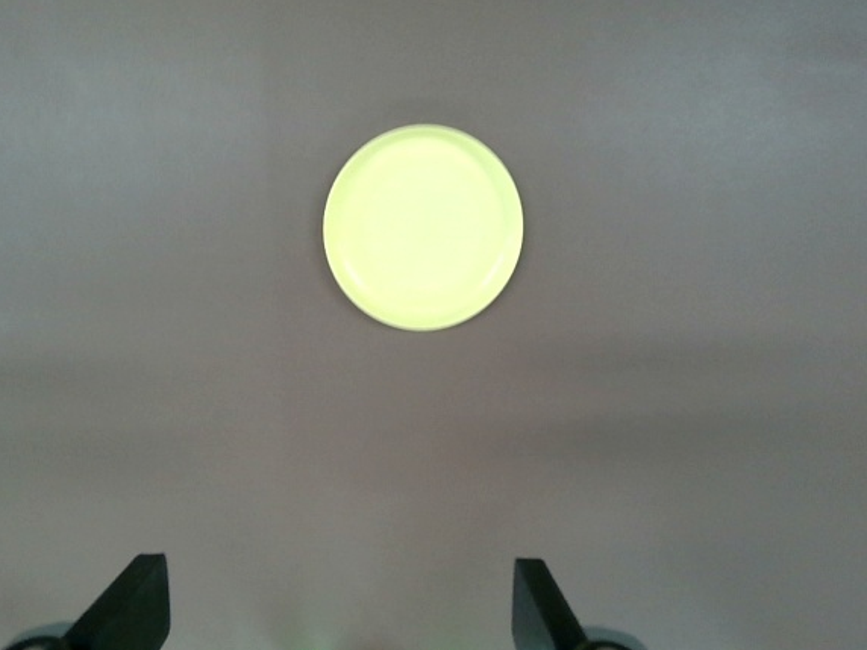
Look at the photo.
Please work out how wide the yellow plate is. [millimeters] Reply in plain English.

Something like 183 millimetres.

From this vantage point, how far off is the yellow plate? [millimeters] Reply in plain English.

Roughly 547 millimetres.

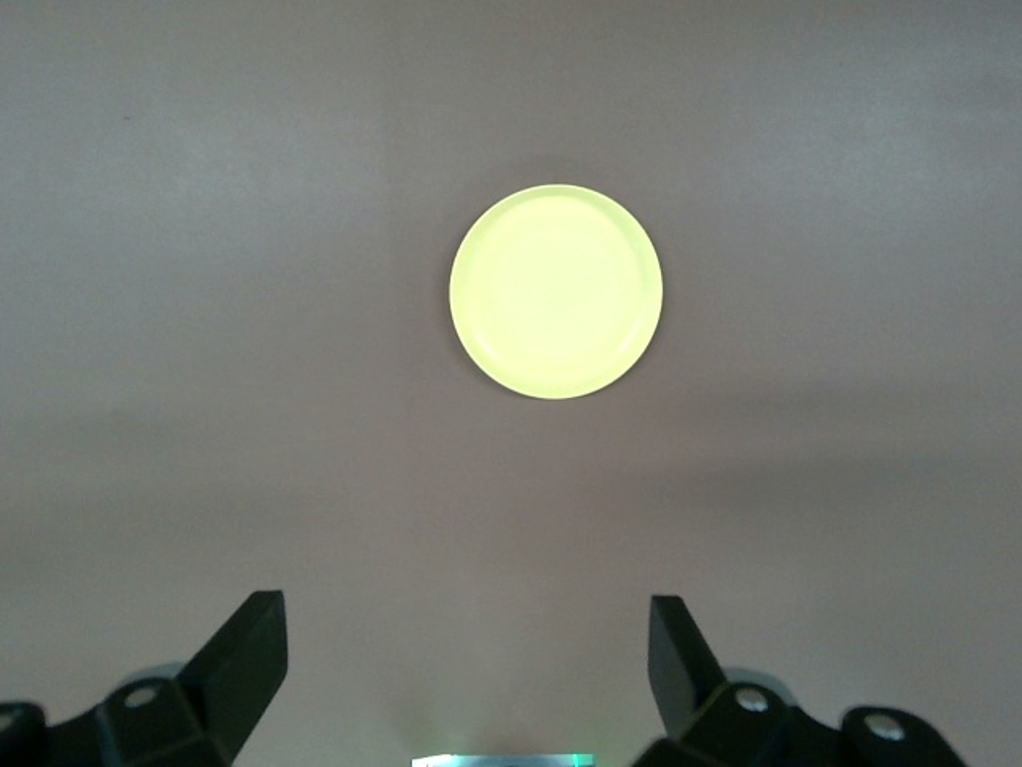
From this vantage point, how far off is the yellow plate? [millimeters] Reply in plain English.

Roughly 541 millimetres.

